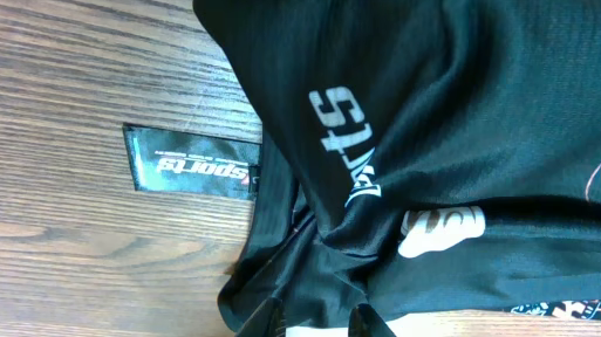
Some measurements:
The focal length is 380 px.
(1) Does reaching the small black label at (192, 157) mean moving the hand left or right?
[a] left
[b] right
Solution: a
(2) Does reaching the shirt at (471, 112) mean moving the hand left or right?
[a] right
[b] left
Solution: a
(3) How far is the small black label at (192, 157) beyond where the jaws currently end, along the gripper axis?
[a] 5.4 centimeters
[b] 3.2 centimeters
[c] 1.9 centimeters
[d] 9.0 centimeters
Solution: a
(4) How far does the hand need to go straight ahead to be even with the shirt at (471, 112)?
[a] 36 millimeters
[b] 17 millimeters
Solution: b
